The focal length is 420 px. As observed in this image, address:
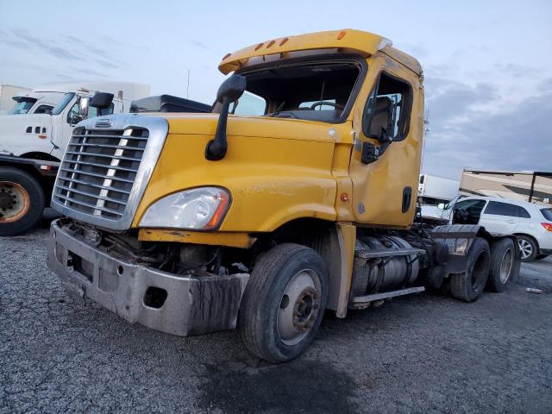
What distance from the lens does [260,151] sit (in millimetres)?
3111

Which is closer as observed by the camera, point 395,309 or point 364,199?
point 364,199

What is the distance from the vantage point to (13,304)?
370 cm

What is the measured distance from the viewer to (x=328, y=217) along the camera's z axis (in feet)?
11.1

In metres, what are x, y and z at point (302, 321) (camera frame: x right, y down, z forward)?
(0.21, 0.91, 3.32)

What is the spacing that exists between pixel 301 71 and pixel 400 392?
3042 mm

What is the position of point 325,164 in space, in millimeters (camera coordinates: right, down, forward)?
(419, -361, 3533)

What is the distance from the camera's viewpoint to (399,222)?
4641 mm

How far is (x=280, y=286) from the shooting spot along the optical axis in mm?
2980

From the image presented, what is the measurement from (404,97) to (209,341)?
3.14 meters

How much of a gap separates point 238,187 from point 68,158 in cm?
169

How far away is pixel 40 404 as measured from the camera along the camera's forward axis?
7.73 feet

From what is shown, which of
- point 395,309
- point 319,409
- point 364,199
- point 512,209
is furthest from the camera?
point 512,209

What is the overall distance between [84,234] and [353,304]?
2396 millimetres

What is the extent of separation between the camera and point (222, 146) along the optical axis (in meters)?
2.83

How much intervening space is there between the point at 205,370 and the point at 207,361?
14 centimetres

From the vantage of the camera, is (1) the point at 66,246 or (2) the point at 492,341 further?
(2) the point at 492,341

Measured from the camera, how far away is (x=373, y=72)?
12.6ft

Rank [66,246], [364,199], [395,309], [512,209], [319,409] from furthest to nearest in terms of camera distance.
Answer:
[512,209] → [395,309] → [364,199] → [66,246] → [319,409]

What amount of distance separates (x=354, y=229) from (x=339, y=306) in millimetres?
683

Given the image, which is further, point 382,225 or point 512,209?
point 512,209

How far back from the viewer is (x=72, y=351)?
9.88 ft

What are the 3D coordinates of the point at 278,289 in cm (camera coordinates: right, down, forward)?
(2, 58, 296)
